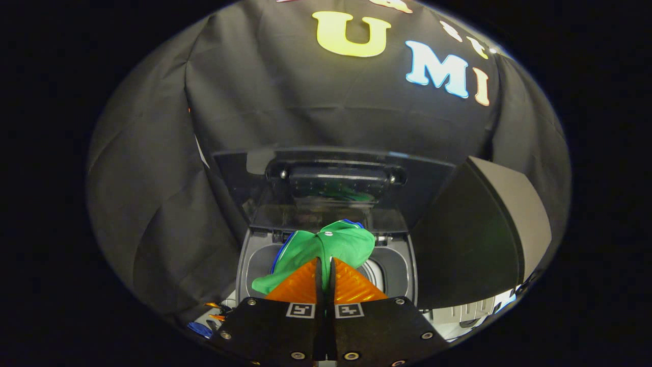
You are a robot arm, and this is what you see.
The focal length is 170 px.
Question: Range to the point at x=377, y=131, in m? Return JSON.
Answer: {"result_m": 0.664}

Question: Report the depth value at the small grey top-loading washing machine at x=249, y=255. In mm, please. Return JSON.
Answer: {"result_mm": 309}

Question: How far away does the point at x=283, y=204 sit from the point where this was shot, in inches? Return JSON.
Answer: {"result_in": 10.8}

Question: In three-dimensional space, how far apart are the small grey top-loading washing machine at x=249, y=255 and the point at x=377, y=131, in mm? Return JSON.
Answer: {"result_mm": 692}

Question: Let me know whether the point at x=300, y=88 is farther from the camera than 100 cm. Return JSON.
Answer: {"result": false}

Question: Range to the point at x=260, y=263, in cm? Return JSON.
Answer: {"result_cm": 31.3}

